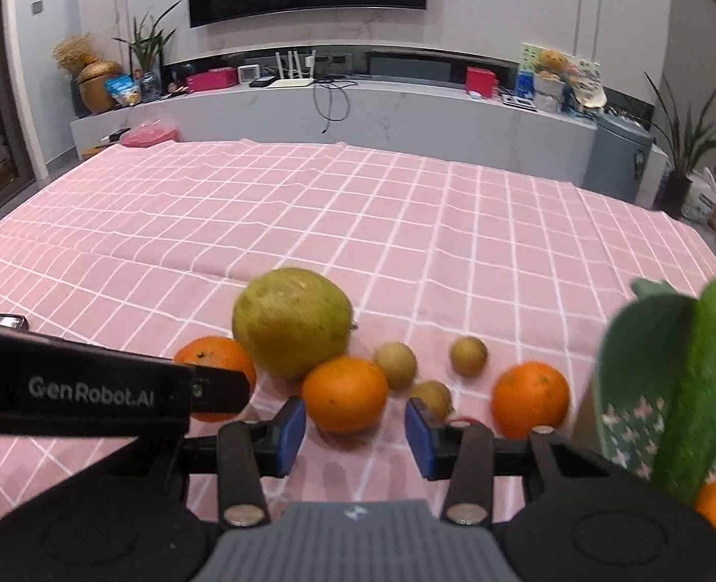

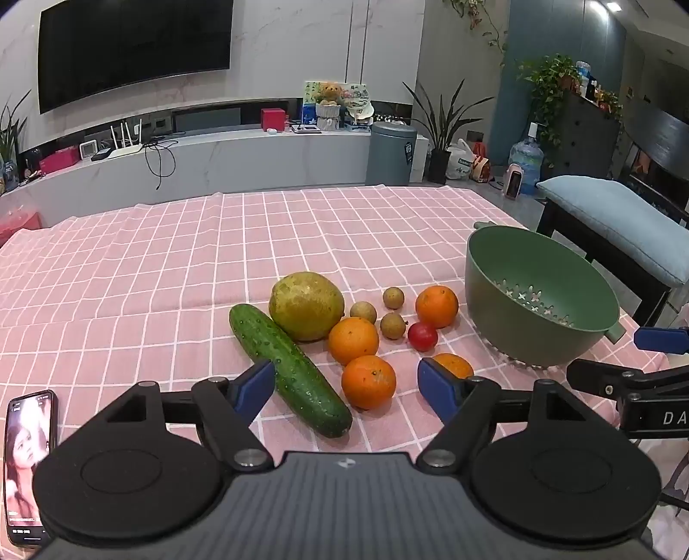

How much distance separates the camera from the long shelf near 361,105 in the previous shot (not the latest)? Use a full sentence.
The long shelf near 361,105 in the previous shot (not the latest) has a depth from the camera of 151.2cm.
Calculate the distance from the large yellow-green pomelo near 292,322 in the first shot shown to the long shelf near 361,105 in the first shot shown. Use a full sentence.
The distance of the large yellow-green pomelo near 292,322 in the first shot shown from the long shelf near 361,105 in the first shot shown is about 155.8cm.
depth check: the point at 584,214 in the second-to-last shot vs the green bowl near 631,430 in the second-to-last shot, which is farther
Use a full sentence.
Out of the point at 584,214 in the second-to-last shot and the green bowl near 631,430 in the second-to-last shot, the one further from the camera is the point at 584,214 in the second-to-last shot.
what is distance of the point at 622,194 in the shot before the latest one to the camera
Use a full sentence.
The picture puts the point at 622,194 in the shot before the latest one at a depth of 120.0cm.
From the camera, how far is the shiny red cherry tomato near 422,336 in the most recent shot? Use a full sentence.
Looking through the camera, the shiny red cherry tomato near 422,336 in the most recent shot is about 29.5cm away.
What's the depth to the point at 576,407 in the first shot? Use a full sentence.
In camera coordinates, the point at 576,407 in the first shot has a depth of 20.1cm.
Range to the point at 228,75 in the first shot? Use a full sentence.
From the lens, the point at 228,75 in the first shot is about 168.4cm away.
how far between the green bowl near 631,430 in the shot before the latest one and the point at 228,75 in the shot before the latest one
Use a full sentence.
The distance from the green bowl near 631,430 in the shot before the latest one to the point at 228,75 in the shot before the latest one is 211.6cm.
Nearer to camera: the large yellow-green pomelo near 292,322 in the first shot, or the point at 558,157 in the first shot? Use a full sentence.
Of the large yellow-green pomelo near 292,322 in the first shot and the point at 558,157 in the first shot, the camera is closer to the large yellow-green pomelo near 292,322 in the first shot.
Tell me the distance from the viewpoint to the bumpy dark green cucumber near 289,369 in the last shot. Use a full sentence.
The bumpy dark green cucumber near 289,369 in the last shot is at a depth of 23.2cm.
